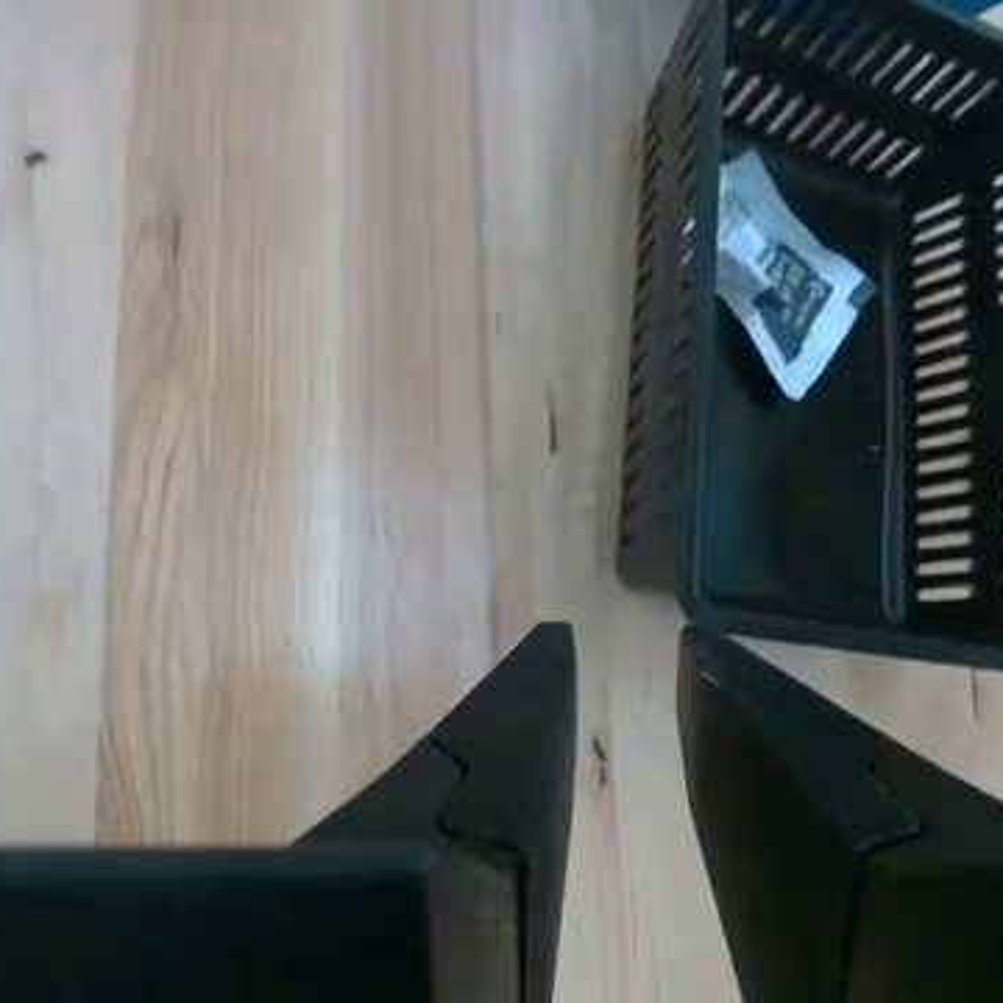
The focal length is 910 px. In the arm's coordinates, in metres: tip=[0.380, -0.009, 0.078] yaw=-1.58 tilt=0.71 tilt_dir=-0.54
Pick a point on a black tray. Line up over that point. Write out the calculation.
Black tray: at (873, 363)
Where the gripper would land: (423, 684)
Gap right in the picture ≈ 0.126 m
Gap up in the picture ≈ 0.090 m
Picture right, in the arm's axes = (cos(yaw), sin(yaw)) = (cos(-1.58), sin(-1.58)) = (-0.009, -1.000)
Picture up, in the arm's axes = (-sin(yaw), cos(yaw)) = (1.000, -0.009)
Move = gap right × picture right + gap up × picture up = 0.126 × (-0.009, -1.000) + 0.090 × (1.000, -0.009) = (0.089, -0.127) m
Target = tip + move = (0.380, -0.009) + (0.089, -0.127) = (0.469, -0.136) m
Length of the move = √(0.089² + (-0.127)²) = 0.155 m
Already lined up (within 0.02 m)? 0.155 ≥ 0.02, so no
